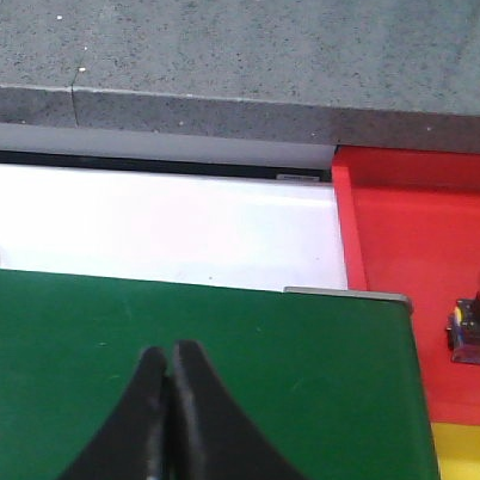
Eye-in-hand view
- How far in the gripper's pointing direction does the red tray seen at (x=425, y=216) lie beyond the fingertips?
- 36.5cm forward.
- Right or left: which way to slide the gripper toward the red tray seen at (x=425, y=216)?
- For the red tray seen at (x=425, y=216), it's right.
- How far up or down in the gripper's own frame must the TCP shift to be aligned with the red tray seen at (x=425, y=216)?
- It's 9.2cm down.
